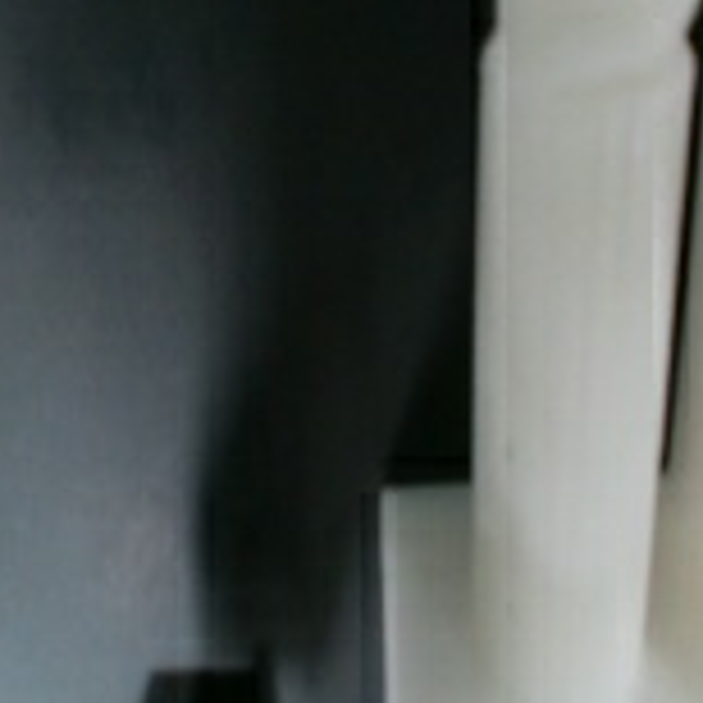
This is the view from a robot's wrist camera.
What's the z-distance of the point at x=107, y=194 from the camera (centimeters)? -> 7.3cm.
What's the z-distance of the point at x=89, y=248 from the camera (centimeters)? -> 7.5cm.
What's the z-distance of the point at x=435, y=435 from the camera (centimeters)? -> 7.9cm.
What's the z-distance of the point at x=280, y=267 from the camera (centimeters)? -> 7.5cm.
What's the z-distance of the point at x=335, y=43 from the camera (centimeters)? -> 6.9cm.
